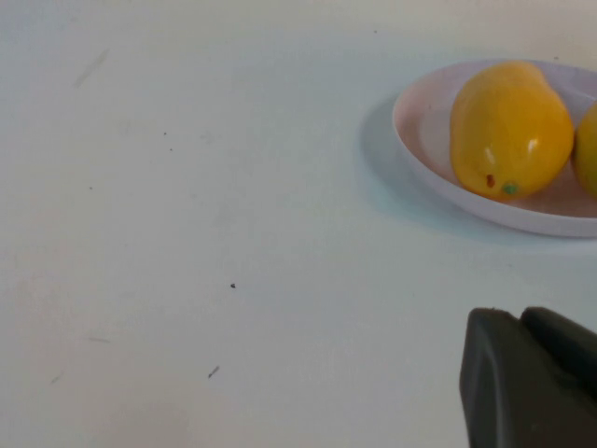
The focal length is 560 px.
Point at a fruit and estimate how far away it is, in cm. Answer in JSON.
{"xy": [508, 126], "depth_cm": 29.5}
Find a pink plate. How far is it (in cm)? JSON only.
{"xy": [428, 139], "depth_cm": 38.1}
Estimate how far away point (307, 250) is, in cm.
30.5
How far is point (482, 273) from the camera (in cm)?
29.1
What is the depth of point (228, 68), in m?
0.467
